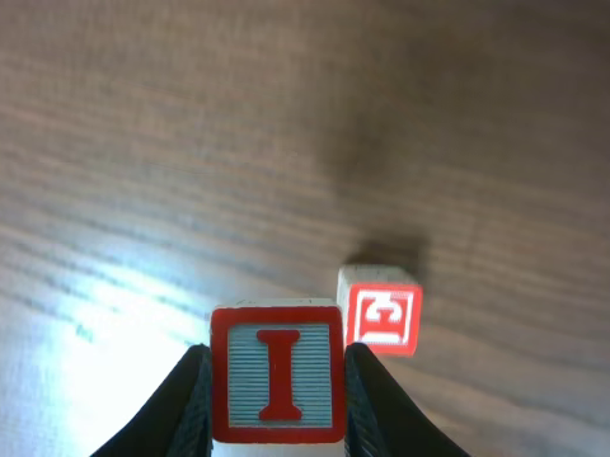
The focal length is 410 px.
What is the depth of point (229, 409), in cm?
8.6
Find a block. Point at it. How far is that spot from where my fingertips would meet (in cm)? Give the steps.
Where the fingertips would meet: pixel (271, 377), depth ≈ 9.5 cm
Block: pixel (277, 340), depth ≈ 8.7 cm
Forward = object depth − fingertip depth = 8.7 − 9.5 = -0.8 cm
Right of the fingertips ≈ 0.1 cm
Down from the fingertips ≈ -1.1 cm
Distance = √(forward² + right² + down²) = √((-0.8)² + 0.1² + (-1.1)²) = 1.4 cm
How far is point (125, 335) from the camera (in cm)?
20.5
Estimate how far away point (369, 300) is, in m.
0.168
